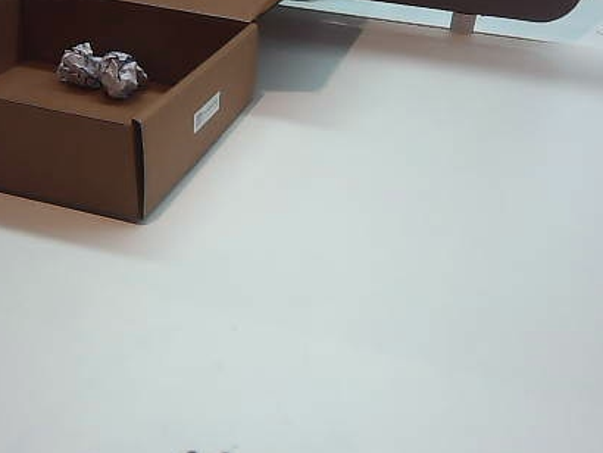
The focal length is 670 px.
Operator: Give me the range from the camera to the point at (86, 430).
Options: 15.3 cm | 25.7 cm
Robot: 25.7 cm
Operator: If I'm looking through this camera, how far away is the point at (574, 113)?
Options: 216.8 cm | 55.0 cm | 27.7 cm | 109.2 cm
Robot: 55.0 cm
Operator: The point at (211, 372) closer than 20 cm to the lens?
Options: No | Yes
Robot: No
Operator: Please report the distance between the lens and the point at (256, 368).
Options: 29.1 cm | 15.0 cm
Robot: 29.1 cm
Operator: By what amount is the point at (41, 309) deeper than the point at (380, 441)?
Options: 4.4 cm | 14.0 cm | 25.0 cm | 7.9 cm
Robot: 4.4 cm
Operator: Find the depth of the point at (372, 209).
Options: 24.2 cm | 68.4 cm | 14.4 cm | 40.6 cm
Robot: 40.6 cm
